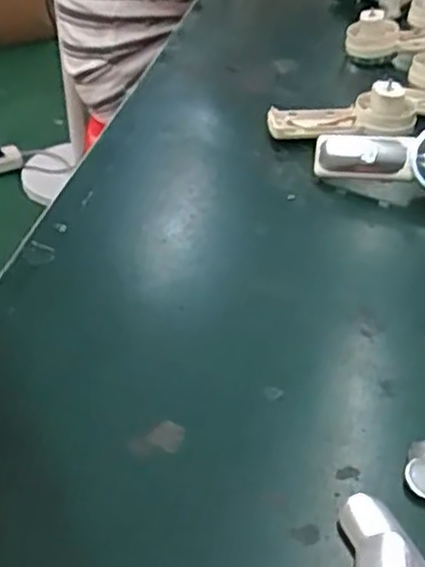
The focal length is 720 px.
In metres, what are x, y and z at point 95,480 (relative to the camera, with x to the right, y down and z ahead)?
(-0.044, 0.073, 0.266)

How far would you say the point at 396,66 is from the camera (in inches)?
21.84

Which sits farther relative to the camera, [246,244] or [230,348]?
[246,244]

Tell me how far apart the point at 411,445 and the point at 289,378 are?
60mm

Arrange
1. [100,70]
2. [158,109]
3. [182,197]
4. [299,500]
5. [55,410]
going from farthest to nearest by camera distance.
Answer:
[100,70]
[158,109]
[182,197]
[55,410]
[299,500]

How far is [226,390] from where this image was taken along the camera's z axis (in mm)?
299

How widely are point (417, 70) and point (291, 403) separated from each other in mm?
318

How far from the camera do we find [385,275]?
36.0 centimetres

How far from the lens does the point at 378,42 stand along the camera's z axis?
1.776ft

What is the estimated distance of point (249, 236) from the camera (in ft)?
1.260

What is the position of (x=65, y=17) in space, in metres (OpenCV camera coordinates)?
(-0.186, -0.337, 0.957)

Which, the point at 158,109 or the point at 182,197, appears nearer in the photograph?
the point at 182,197

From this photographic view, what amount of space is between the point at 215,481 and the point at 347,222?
0.633 ft

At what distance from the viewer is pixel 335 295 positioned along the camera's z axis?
1.125 feet

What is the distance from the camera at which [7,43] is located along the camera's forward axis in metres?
1.995

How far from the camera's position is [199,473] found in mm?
267

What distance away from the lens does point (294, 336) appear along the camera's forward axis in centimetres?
32.2

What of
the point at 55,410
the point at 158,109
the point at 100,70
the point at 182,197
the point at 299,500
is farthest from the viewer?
the point at 100,70

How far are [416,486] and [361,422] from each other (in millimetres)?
36

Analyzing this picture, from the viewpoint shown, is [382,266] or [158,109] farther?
[158,109]

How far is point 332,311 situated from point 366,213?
0.100m

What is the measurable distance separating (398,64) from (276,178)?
0.193 m

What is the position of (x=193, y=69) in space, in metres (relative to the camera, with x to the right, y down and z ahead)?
(-0.014, -0.161, 0.559)
